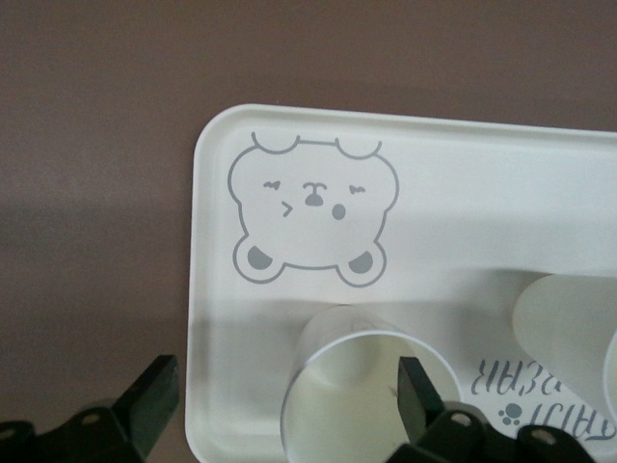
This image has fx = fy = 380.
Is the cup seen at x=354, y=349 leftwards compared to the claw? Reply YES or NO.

NO.

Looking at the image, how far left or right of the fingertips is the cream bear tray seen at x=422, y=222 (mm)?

About 79 mm to the right.

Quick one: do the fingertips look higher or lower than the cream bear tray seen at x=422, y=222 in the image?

The fingertips are lower in the image.

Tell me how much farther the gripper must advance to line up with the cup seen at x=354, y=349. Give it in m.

About 0.069 m along the axis.

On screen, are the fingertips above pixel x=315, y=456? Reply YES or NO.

YES.

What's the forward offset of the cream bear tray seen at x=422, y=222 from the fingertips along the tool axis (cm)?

Roughly 7.5 cm ahead of the tips.

